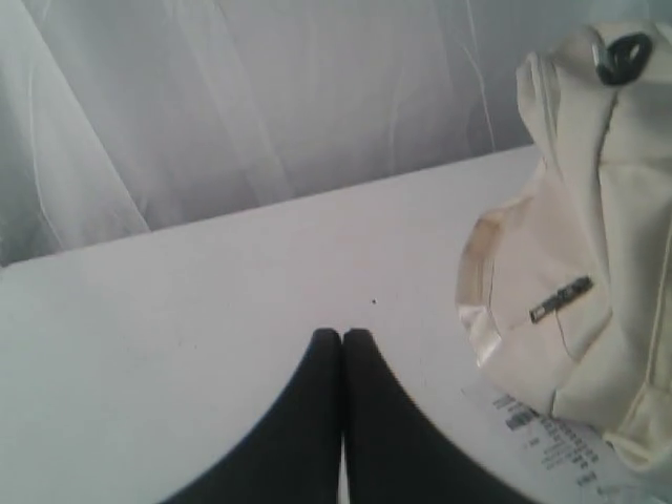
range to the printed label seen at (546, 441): 29.1 cm
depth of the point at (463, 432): 31.1 cm
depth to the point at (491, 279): 31.1 cm
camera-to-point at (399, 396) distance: 8.7 cm
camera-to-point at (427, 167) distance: 76.7 cm
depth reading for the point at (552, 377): 25.0 cm
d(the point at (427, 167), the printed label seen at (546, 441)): 52.0 cm
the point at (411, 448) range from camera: 7.1 cm
